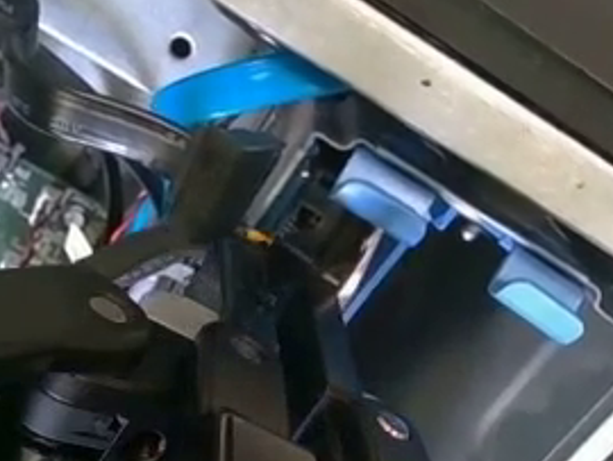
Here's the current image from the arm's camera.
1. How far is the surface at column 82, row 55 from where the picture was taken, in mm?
Depth: 206 millimeters.
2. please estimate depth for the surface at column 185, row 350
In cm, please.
About 12.1 centimeters from the camera.
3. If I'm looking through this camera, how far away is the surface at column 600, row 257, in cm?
About 15.8 centimeters.
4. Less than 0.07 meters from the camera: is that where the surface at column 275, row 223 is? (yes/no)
no
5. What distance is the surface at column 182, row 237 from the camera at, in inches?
Around 4.9 inches.
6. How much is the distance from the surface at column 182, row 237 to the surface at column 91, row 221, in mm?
About 184 millimeters.
